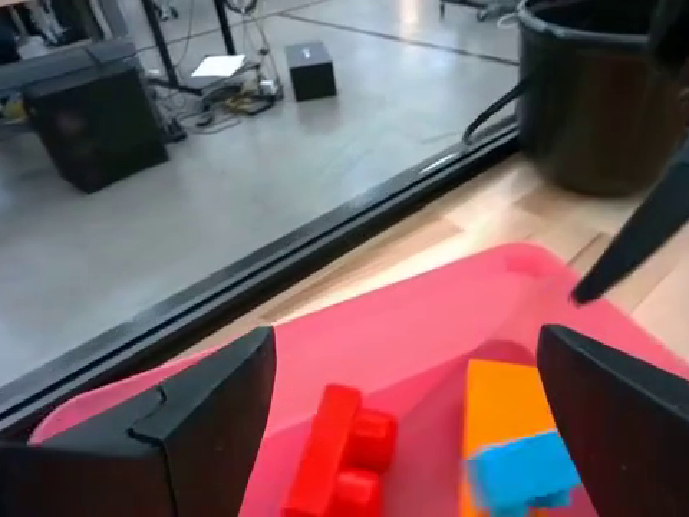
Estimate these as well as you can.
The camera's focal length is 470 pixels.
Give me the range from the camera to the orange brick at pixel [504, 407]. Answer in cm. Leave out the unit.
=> 21.0
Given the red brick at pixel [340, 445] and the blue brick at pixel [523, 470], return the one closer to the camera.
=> blue brick
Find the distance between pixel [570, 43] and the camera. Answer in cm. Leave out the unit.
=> 30.8
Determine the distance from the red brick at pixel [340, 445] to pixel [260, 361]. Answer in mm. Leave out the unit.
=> 132
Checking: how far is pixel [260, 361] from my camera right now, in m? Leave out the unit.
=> 0.095
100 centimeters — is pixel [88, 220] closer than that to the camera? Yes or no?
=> no
